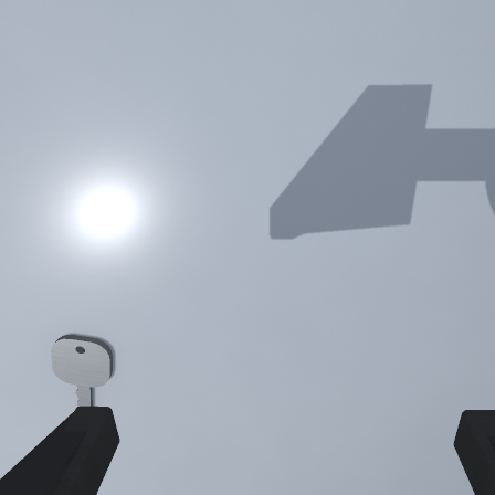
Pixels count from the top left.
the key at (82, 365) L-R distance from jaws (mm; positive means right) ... -88
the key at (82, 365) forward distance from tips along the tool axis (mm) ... 70
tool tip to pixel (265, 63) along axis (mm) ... 78
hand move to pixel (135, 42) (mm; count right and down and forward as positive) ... [-48, -80, 77]
